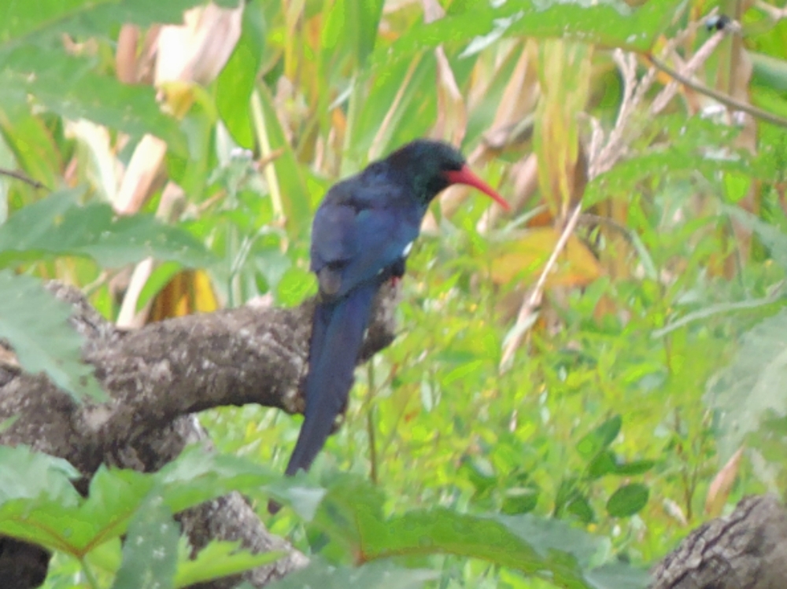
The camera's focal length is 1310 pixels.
Next, the distance between the broad green leaf at (285, 167) and the thin twig at (537, 290). Round it. Answer in a sentence.
Answer: The distance separating the broad green leaf at (285, 167) and the thin twig at (537, 290) is roughly 35 centimetres.
How much extra distance from the camera does pixel (177, 292) have compared with the thin twig at (537, 290)? Round it. Answer in a sentence.
Answer: From the camera, pixel (177, 292) is more distant than the thin twig at (537, 290) by 30 centimetres.
How far are pixel (319, 382) and the bird at (363, 265) from each other? Round it. Answer in a sentence.
Answer: The actual distance between pixel (319, 382) and the bird at (363, 265) is close to 17 centimetres.
Is it pixel (176, 439) or the bird that's closer to the camera? Answer in a sentence.
Answer: Of pixel (176, 439) and the bird, the camera is closer to pixel (176, 439).
How much more depth does the broad green leaf at (285, 167) have than pixel (432, 329)? Round it. Answer in a sentence.
Answer: The distance from the camera to the broad green leaf at (285, 167) minus the distance to pixel (432, 329) comes out to 39 centimetres.
Find out if pixel (319, 382) is farther than 50 centimetres from the camera
Write 1 for yes and 0 for no.
Answer: 1
